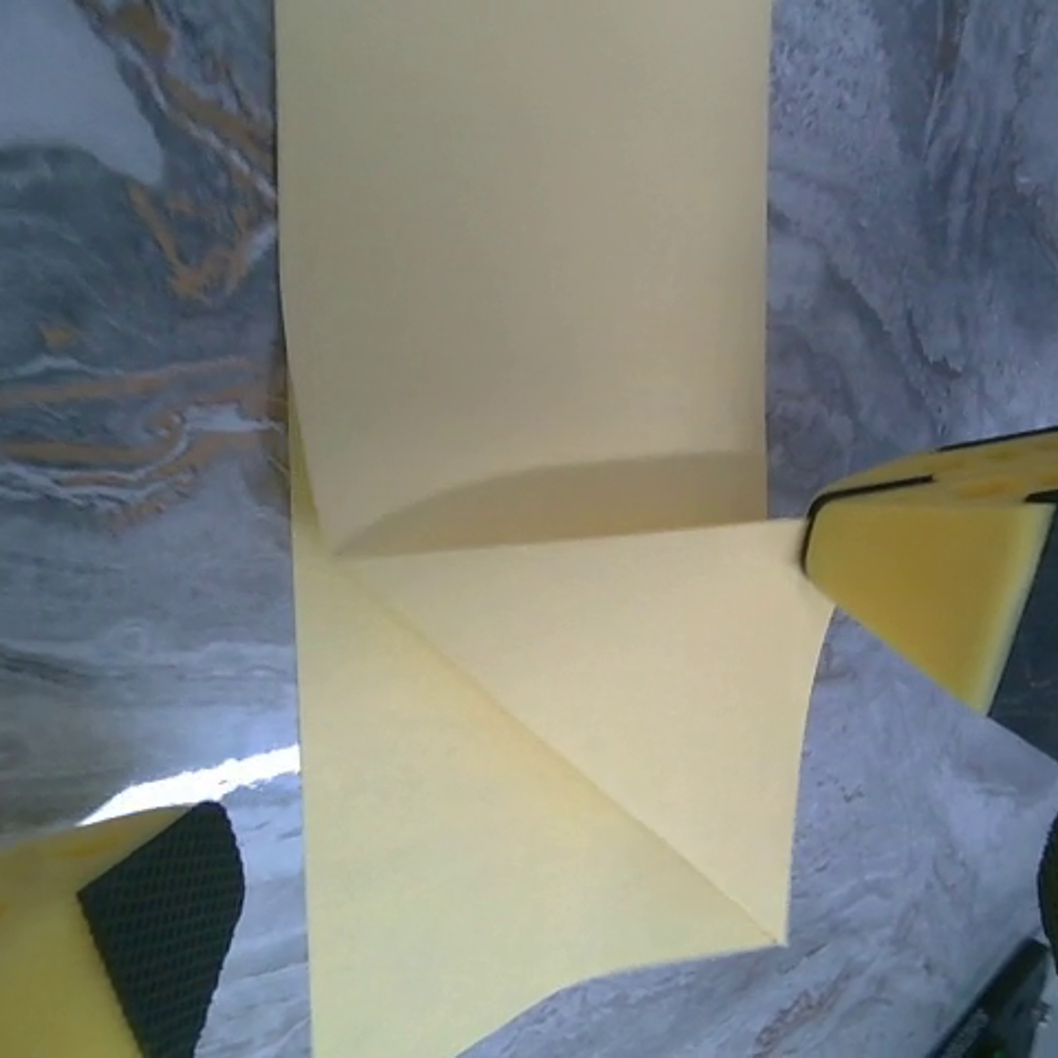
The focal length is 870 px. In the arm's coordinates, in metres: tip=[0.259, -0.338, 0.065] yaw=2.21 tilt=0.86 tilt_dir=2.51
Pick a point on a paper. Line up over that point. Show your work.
Paper: at (563, 622)
Going straight down, the gripper lands at: (381, 720)
Gap right in the picture ≈ 0.035 m
Gap up in the picture ≈ 0.007 m
Picture right, in the arm's axes = (cos(yaw), sin(yaw)) = (cos(2.21), sin(2.21)) = (-0.597, 0.803)
Picture up, in the arm's axes = (-sin(yaw), cos(yaw)) = (-0.803, -0.597)
Move = gap right × picture right + gap up × picture up = 0.035 × (-0.597, 0.803) + 0.007 × (-0.803, -0.597) = (-0.027, 0.024) m
Goal = tip + move = (0.259, -0.338) + (-0.027, 0.024) = (0.232, -0.314) m
Distance to move = √((-0.027)² + 0.024²) = 0.036 m
Lined up already (within 0.02 m)? 0.036 ≥ 0.02, so no
